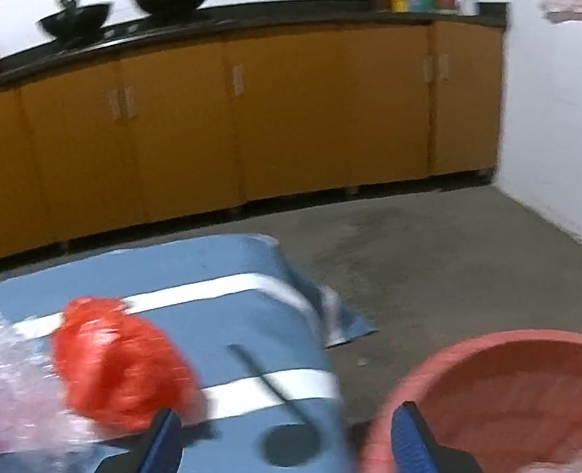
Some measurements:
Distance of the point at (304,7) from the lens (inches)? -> 74.4 inches.
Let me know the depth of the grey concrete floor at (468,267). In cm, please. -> 131.4 centimetres.
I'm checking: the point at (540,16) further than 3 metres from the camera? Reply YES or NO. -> NO.
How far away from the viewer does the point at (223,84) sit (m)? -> 1.475 metres.
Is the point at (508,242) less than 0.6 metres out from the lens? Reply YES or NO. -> NO.
